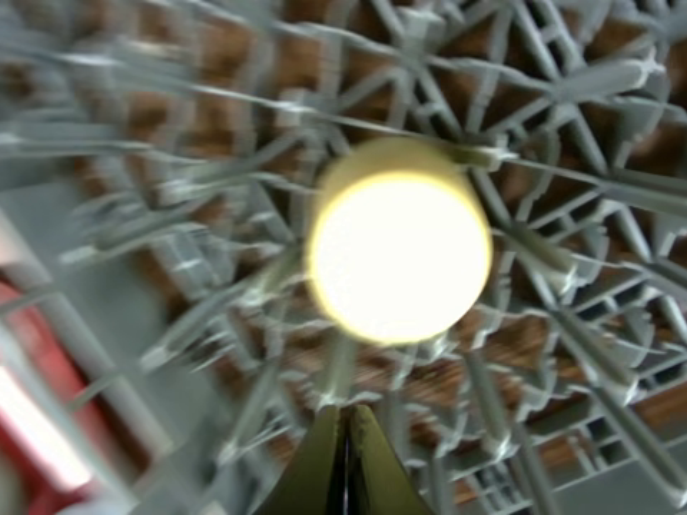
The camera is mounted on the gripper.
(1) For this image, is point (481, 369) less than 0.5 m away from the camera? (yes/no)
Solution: yes
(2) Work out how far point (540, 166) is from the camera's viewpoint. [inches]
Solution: 8.6 in
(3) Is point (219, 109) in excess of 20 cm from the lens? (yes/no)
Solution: yes
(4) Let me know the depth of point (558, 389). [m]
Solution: 0.262 m
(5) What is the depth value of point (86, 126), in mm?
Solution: 230 mm
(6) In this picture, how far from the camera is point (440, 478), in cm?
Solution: 27.1 cm
